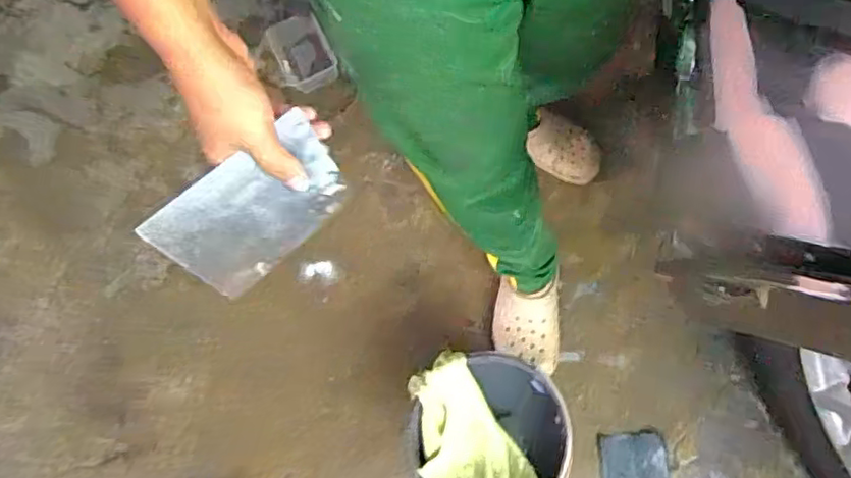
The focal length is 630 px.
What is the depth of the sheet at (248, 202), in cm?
50.1
